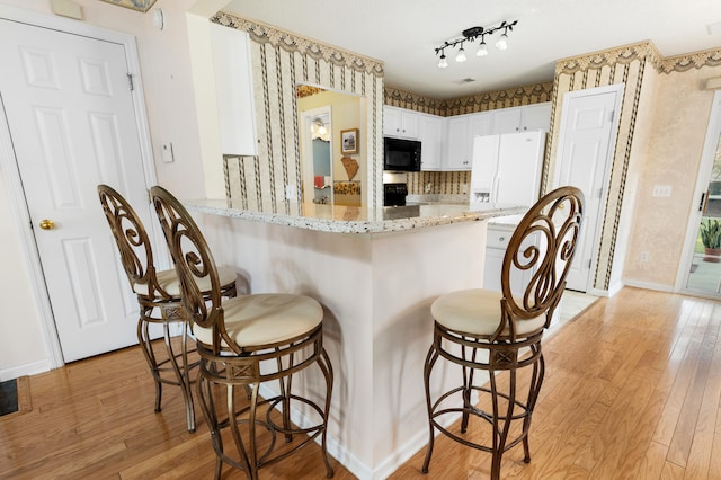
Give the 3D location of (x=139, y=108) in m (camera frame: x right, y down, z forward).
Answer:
(-1.54, -0.91, 2.25)

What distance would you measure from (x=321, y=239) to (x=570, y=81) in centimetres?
366

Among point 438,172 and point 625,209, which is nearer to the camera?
point 625,209

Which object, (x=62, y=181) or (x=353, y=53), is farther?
(x=353, y=53)

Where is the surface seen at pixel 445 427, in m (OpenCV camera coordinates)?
(0.42, 0.93, 1.60)

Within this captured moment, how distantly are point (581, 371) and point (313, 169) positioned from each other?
4143mm

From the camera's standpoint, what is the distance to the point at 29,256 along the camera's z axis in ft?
6.51

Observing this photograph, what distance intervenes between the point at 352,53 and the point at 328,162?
1865 millimetres

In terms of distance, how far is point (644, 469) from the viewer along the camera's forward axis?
4.47 feet

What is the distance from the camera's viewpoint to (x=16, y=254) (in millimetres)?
1962

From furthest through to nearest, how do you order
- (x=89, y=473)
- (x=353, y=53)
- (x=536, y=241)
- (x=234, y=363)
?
(x=353, y=53)
(x=536, y=241)
(x=89, y=473)
(x=234, y=363)

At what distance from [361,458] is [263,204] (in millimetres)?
1142

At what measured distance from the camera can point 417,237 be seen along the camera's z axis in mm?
1285

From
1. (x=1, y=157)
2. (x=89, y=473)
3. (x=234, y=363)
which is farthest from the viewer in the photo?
(x=1, y=157)

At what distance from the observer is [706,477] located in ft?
4.33

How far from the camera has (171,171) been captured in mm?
2223

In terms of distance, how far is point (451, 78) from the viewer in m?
4.07

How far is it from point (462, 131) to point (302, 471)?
485 cm

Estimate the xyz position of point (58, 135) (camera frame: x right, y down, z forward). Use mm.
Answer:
(-1890, -651, 2021)

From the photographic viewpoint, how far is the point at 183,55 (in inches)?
70.4

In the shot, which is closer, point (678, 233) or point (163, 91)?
point (163, 91)

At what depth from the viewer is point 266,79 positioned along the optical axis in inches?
110

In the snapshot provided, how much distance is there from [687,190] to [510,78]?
2278mm
